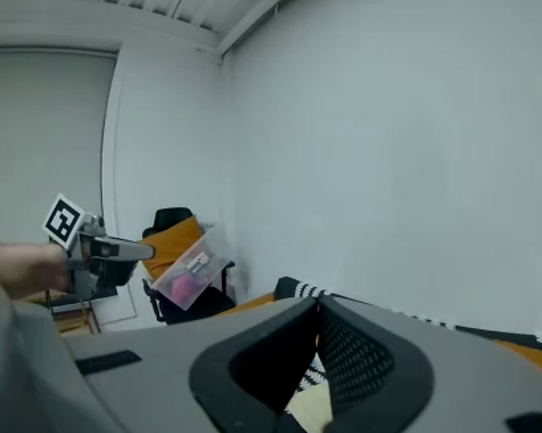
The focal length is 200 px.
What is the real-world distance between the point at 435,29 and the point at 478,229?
2.893 feet

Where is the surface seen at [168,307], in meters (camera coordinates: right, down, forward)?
(-0.762, 0.653, 1.395)

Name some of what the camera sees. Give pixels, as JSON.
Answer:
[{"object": "shorts", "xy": [312, 412]}]

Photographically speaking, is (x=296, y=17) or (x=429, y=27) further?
(x=296, y=17)

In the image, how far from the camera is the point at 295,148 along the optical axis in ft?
3.967

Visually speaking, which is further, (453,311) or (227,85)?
(227,85)

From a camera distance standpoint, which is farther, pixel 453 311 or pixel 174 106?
pixel 174 106

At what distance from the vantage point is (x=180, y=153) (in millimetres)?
1763

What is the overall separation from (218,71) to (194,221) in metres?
1.585

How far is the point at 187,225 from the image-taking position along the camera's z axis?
1.661 meters

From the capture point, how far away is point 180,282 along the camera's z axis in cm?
134.8

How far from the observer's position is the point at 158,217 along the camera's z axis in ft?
5.374

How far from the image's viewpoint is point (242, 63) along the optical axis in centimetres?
170.6

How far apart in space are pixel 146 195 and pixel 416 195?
190.0 cm

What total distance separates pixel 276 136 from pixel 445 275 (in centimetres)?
128.7

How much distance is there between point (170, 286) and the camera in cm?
131.2

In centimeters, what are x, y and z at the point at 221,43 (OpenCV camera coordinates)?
(-61.3, -174.3, 168.3)

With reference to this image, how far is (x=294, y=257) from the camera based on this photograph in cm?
132.5
